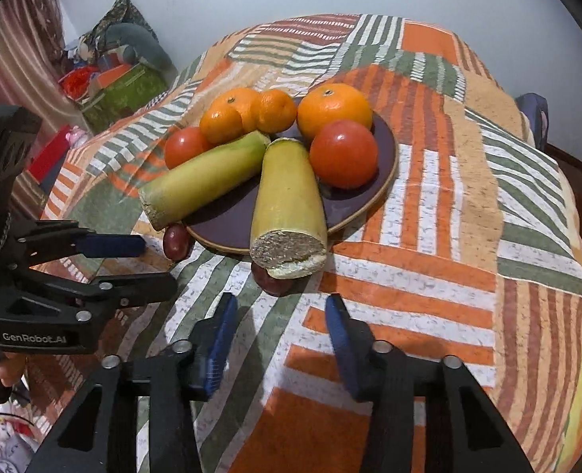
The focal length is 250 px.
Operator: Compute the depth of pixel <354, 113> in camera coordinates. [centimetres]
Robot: 16.4 cm
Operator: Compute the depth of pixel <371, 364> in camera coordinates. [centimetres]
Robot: 7.0 cm
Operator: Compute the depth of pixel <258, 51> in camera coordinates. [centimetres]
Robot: 35.2 cm
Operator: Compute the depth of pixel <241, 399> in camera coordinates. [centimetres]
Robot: 10.4 cm
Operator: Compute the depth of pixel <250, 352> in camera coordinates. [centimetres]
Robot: 11.9 cm
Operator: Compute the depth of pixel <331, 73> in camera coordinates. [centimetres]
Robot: 30.8 cm
